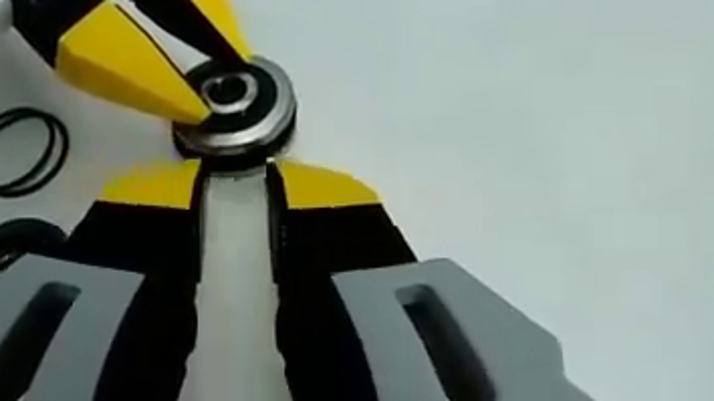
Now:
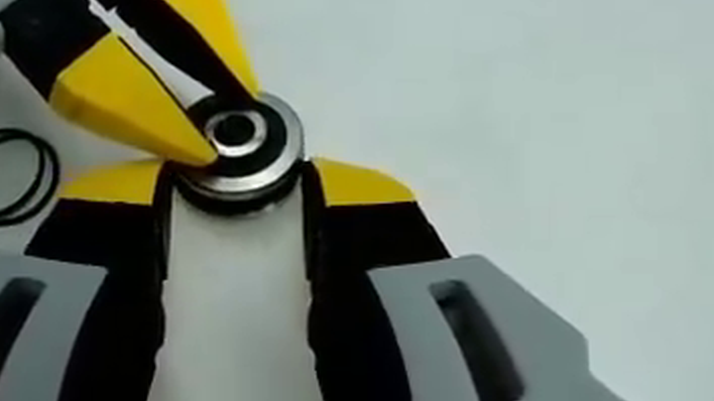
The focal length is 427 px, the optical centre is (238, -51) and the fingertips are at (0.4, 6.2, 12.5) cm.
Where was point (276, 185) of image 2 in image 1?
[267, 139]
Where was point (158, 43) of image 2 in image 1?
[155, 13]
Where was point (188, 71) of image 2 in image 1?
[184, 38]
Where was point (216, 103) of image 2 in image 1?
[212, 67]
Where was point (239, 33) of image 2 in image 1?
[231, 4]
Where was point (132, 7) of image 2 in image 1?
out of view
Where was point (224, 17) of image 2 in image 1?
out of view
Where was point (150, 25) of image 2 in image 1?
out of view
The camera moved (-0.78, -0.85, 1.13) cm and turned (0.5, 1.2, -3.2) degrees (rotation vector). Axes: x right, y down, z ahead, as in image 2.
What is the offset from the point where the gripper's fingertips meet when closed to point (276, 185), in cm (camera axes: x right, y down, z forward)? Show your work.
Same point in image 1: (267, 139)
Lens distortion: too large to triangulate
Depth by eye ≈ 11.0 cm
Right of the camera ≈ 1.1 cm
Down from the camera ≈ 6.8 cm
Offset = (right, down, depth) - fingertips = (1.1, 6.8, 11.0) - (0.4, 6.2, 12.5) = (0.7, 0.6, -1.5) cm
Would closing now pinch that exact spot? yes
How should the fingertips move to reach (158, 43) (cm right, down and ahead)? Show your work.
Same point in image 1: (155, 13)
Lens distortion: small
Corrected for the turn = (155, 13) rotated by (-0.5, -1.2, 3.2) degrees = (142, 12)
Parallax in y = 12 - 43 = -31 px
Pixels from centre = 12 - (-51) = 63 px
Depth = (focal length * move down - pixels from centre * move ahead) / parallax = (427 * (-0.85) - 63 * 1.13) / (-31) = (-362.95 - 71.19) / (-31) = -434.14 / (-31) = 14.0 cm
Right of the camera = (x - centre x) * depth / focal length = (158 - 238) * 14.0 / 427 = -2.6 cm
Down from the camera = (y - centre y) * depth / focal length = (43 - (-51)) * 14.0 / 427 = 3.1 cm
Offset = (right, down, depth) - fingertips = (-2.6, 3.1, 14.0) - (0.4, 6.2, 12.5) = (-3.0, -3.1, 1.5) cm
Would closing now pinch that exact spot? no
